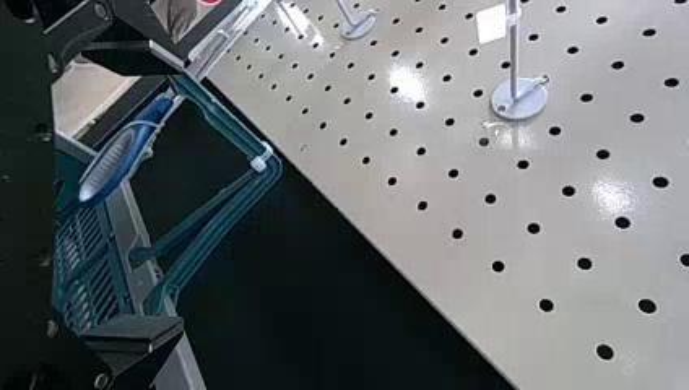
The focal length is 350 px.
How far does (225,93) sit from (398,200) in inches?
9.65

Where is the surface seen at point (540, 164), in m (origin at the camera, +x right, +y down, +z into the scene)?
(0.113, -0.017, 0.208)

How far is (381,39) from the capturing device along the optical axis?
0.313 m

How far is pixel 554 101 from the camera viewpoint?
0.222 metres

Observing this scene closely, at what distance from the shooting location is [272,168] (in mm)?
233

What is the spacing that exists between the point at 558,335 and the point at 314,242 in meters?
0.169

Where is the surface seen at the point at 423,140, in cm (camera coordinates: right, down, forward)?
(5.2, -3.7, 24.9)

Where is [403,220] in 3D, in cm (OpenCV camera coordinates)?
(3.5, 1.7, 22.8)

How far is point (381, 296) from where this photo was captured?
0.768ft

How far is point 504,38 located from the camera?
0.259m

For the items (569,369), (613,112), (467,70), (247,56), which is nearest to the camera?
(569,369)

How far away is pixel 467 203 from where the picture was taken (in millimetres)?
216

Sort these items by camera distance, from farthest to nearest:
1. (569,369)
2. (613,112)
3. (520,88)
(520,88) → (613,112) → (569,369)

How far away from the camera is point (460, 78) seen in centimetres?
25.9

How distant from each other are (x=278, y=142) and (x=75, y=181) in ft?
0.529

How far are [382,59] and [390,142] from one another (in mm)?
88

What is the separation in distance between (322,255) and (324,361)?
0.240 ft

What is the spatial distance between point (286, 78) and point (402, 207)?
19.0 centimetres

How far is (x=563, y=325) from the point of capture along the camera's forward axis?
170mm

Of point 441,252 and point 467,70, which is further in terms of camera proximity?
point 467,70

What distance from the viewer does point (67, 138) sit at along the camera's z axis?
269 mm

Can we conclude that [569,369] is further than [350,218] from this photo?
No

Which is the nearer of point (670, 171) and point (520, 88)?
point (670, 171)
